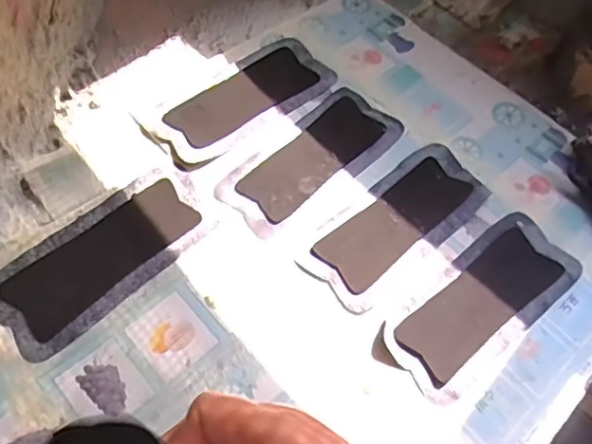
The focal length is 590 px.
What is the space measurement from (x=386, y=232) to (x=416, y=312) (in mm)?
90

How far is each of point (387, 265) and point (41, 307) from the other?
0.329 m

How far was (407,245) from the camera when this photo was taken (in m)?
0.603

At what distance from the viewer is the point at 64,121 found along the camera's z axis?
634 mm

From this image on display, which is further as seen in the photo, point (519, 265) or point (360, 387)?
point (519, 265)

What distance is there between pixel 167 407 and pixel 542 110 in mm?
531

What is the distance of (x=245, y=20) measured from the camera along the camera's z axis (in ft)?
2.437

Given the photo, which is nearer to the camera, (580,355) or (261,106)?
(580,355)

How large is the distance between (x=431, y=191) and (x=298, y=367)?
0.798 feet

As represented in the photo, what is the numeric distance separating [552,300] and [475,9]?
0.410m

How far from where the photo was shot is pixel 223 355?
534mm

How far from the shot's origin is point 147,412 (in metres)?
0.508

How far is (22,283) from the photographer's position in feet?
1.765

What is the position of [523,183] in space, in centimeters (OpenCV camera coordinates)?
(25.1, -4.2, 64.8)

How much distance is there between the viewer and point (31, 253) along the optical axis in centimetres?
55.1

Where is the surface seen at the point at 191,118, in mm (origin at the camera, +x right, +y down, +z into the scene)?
(-116, -114, 647)

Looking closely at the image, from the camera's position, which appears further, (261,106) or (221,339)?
(261,106)

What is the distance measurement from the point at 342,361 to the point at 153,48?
433mm

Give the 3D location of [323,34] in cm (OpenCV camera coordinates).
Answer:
(3.5, -23.5, 73.6)

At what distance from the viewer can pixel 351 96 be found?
0.689 metres

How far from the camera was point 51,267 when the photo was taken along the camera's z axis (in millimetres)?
550

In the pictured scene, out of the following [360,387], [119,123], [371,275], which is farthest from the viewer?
[119,123]

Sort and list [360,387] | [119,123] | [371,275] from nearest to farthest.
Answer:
[360,387], [371,275], [119,123]
